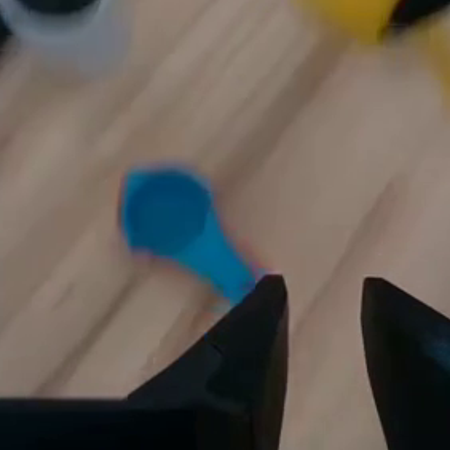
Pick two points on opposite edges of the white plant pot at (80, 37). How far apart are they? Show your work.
True span ≈ 9.5 cm
Edges: (3, 18), (118, 12)
Span in the image = sqrt((118 - 3)^2 + (18 - 12)^2) = 115 px
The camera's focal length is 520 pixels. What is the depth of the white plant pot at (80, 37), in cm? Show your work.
Distance = focal length * true span / span in the image = 520 * 9.5 / 115 = 43.0 cm
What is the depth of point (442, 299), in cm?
49.3
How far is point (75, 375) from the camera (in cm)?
43.8
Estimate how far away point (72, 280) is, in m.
0.456
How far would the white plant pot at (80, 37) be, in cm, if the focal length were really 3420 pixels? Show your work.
Distance = focal length * true span / span in the image = 3420 * 9.5 / 115 = 282.5 cm
